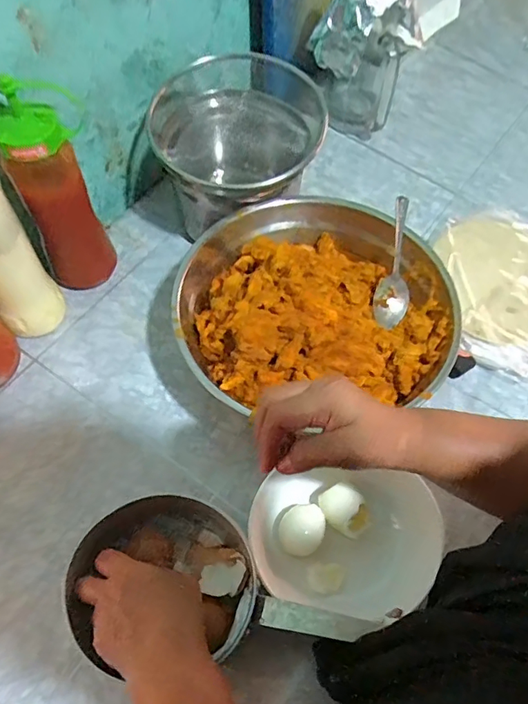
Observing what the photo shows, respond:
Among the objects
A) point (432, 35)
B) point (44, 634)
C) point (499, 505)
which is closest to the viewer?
point (499, 505)

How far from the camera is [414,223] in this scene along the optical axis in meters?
0.719

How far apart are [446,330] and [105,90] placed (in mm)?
453

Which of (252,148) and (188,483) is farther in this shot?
(252,148)

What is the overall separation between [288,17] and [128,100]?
9.40 inches

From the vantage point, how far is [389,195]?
0.736m

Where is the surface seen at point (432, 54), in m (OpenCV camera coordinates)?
(0.270, -0.438, 0.911)

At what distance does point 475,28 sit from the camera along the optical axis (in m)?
0.974

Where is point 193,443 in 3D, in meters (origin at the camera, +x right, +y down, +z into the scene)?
(-0.075, 0.108, 0.518)

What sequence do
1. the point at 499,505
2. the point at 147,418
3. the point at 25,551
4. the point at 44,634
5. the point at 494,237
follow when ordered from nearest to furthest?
the point at 499,505 → the point at 44,634 → the point at 25,551 → the point at 147,418 → the point at 494,237

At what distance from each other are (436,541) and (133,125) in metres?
0.596

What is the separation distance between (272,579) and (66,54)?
548mm

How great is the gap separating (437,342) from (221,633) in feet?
1.172

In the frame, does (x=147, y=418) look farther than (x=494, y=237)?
No

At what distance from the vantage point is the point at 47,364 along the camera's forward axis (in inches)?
22.66

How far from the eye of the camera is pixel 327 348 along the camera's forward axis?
0.482 metres

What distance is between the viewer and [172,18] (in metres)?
0.664

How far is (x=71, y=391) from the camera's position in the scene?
1.820ft

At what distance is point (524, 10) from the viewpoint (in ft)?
3.111

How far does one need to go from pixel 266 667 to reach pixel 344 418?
267 mm

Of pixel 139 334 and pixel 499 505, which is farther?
pixel 139 334

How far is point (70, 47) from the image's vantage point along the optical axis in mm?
577

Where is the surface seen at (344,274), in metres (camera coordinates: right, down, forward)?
(0.091, -0.071, 0.576)
